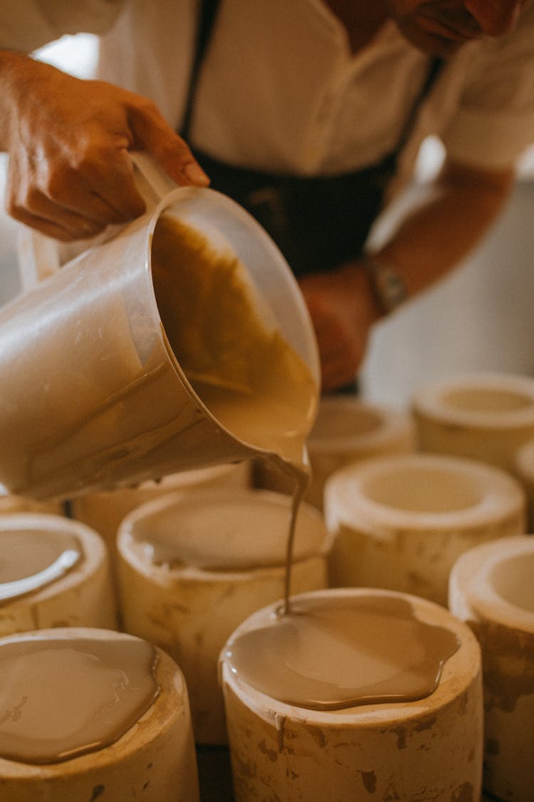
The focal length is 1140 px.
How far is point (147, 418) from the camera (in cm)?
63.0
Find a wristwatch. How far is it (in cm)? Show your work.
Position in the image: (385, 284)
Endpoints: (367, 254), (398, 306)
Span in pixels = √((398 − 367)² + (306 − 254)²) = 61 px
Actual span ≈ 5.5 cm
Depth = focal length × actual span ÷ span in pixels = 1140 × 5.5 ÷ 61 = 102.8 cm
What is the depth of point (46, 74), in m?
0.663
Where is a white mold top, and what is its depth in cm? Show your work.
Position in the image: (421, 494)
Endpoints: (325, 494), (523, 494)
Span in pixels = 523 − 325 = 198 px
Actual span ≈ 15.5 cm
Depth = focal length × actual span ÷ span in pixels = 1140 × 15.5 ÷ 198 = 89.2 cm
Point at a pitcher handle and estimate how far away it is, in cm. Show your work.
Position in the image: (60, 254)
Endpoints: (18, 273), (164, 172)
Span in pixels = √((164 − 18)² + (273 − 172)²) = 178 px
Actual span ≈ 11.0 cm
Depth = focal length × actual span ÷ span in pixels = 1140 × 11.0 ÷ 178 = 70.4 cm
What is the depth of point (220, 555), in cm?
77.3
